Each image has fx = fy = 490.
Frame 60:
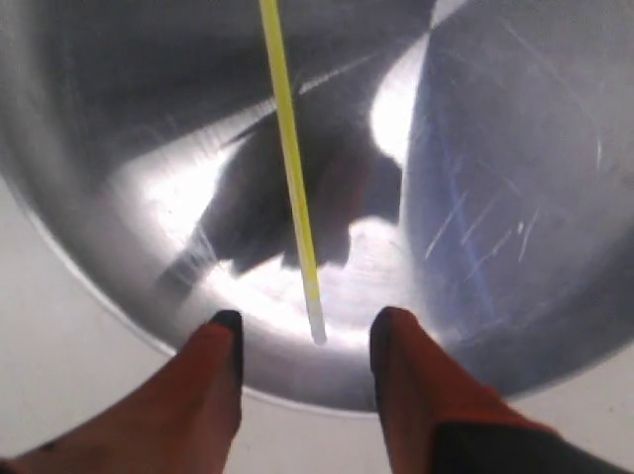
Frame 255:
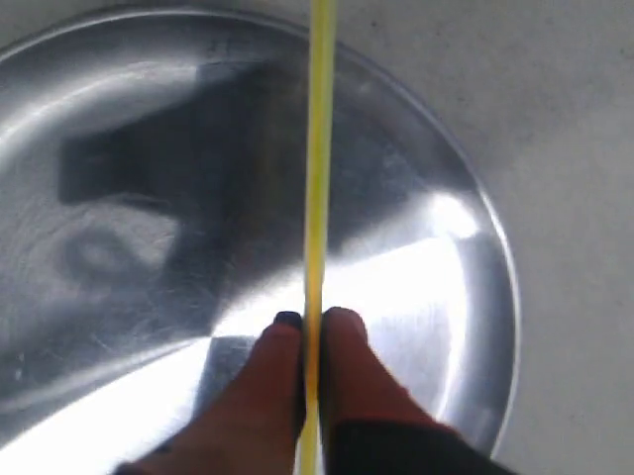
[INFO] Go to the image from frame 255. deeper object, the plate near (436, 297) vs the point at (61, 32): The plate near (436, 297)
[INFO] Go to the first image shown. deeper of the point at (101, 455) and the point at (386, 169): The point at (386, 169)
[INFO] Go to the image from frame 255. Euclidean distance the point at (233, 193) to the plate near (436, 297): 3.8 inches
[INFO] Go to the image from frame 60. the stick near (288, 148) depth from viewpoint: 6.2 inches
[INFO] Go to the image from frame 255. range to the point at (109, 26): 6.7 inches
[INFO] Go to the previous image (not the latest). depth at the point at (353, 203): 6.5 inches
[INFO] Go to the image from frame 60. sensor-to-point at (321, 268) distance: 6.7 inches
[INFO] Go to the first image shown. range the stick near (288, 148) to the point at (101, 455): 4.4 inches
